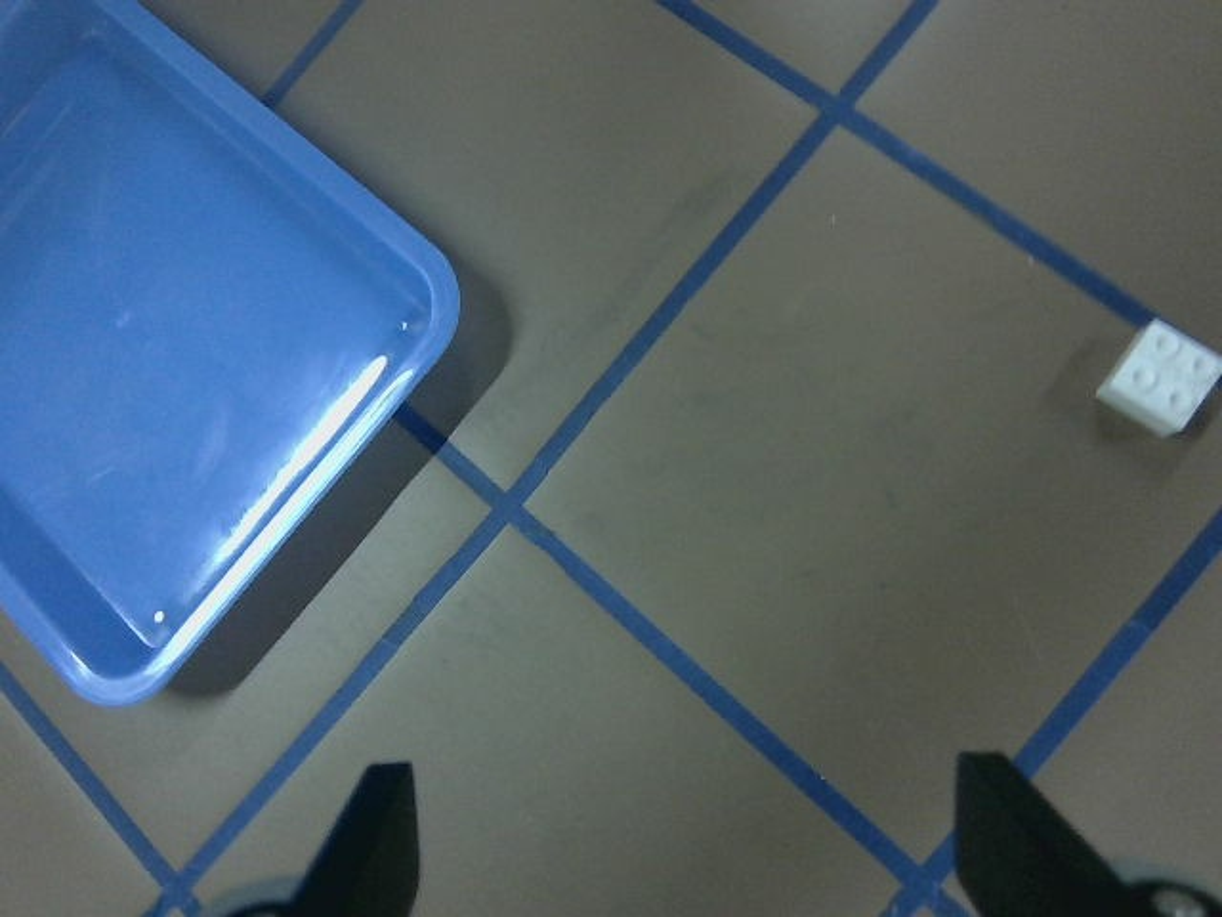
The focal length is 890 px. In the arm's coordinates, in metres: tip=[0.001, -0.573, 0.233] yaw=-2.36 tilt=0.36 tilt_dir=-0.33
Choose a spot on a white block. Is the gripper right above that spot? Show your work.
White block: at (1165, 373)
Where the gripper would land: (736, 699)
Offset right in the image ~ 0.178 m
Offset up in the image ~ 0.124 m
Image right, in the arm's axes = (cos(yaw), sin(yaw)) = (cos(-2.36), sin(-2.36)) = (-0.710, -0.704)
Image up, in the arm's axes = (-sin(yaw), cos(yaw)) = (0.704, -0.710)
Move = offset right * image right + offset up * image up = 0.178 * (-0.710, -0.704) + 0.124 * (0.704, -0.710) = (-0.039, -0.213) m
Target = tip + move = (0.001, -0.573) + (-0.039, -0.213) = (-0.038, -0.786) m
Length of the move = sqrt((-0.039)**2 + (-0.213)**2) = 0.217 m
Lined up (within 0.02 m)? 0.217 >= 0.02, so no
